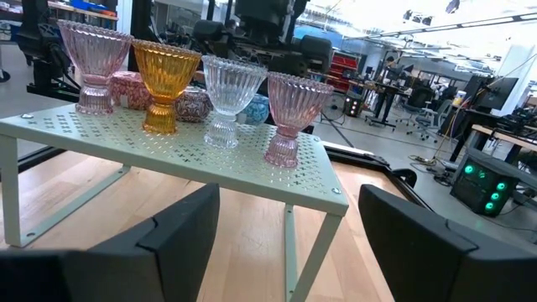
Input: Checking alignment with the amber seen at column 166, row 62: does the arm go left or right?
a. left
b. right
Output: a.
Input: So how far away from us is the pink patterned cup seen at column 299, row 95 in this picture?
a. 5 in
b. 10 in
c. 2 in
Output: b.
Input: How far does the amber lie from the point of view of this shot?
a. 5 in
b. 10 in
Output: b.
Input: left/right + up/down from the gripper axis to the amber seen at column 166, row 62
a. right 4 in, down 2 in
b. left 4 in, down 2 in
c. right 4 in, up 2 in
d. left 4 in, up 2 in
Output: d.
